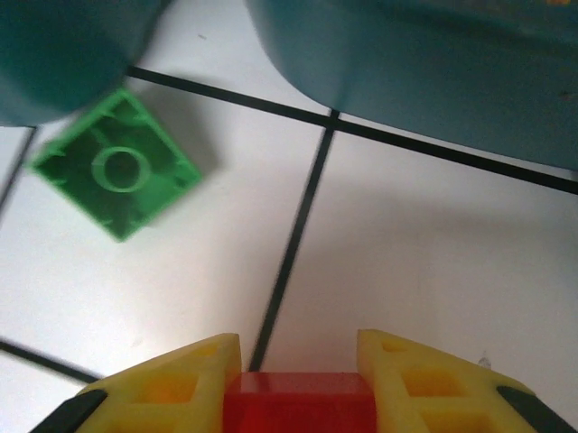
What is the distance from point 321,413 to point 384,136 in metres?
0.083

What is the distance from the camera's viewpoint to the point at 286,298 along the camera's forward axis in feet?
0.355

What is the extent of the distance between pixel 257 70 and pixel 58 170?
69 millimetres

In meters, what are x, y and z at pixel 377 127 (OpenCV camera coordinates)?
(0.029, -0.030, 0.116)

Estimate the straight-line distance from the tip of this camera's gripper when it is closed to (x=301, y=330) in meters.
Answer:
0.013

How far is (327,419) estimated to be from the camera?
0.072m

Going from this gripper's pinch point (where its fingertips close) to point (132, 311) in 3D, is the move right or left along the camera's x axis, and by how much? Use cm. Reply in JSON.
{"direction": "left", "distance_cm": 5.1}

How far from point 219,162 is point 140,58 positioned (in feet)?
0.165

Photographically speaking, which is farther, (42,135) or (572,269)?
(42,135)

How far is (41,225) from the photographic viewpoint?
118 mm

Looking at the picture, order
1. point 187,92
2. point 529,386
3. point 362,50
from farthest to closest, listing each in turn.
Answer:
point 187,92 → point 529,386 → point 362,50

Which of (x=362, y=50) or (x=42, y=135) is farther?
(x=42, y=135)

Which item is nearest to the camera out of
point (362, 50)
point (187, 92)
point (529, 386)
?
point (362, 50)

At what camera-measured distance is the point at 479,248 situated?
0.106 metres

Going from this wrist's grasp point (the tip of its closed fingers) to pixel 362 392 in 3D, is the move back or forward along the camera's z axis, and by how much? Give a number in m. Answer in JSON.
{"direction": "back", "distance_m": 0.018}

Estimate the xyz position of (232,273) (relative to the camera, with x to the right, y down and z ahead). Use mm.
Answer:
(-17, 17, 111)

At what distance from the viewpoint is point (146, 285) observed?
4.41 inches

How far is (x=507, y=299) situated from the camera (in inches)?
4.07

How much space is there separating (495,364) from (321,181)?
7.3cm

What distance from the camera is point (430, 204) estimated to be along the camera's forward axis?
110mm

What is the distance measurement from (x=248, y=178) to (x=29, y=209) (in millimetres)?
76

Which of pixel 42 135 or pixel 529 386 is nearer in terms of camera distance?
pixel 529 386

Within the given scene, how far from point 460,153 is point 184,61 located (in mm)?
98

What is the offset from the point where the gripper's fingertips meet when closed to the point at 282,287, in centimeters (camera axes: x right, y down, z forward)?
(-0.4, -1.4, 1.6)

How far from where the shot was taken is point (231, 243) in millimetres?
112

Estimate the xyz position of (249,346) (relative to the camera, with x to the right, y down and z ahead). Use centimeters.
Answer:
(-1.2, 3.8, 10.6)

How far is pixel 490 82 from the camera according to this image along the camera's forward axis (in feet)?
0.242
